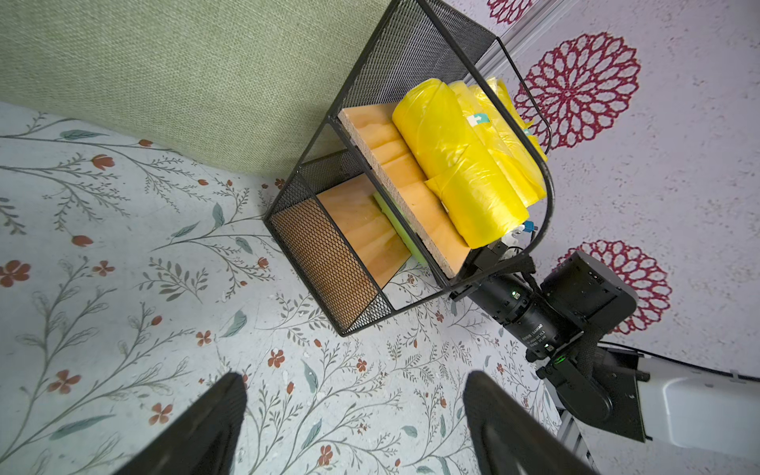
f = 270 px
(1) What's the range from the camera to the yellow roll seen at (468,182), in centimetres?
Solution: 20.8
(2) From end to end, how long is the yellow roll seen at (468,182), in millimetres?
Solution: 129
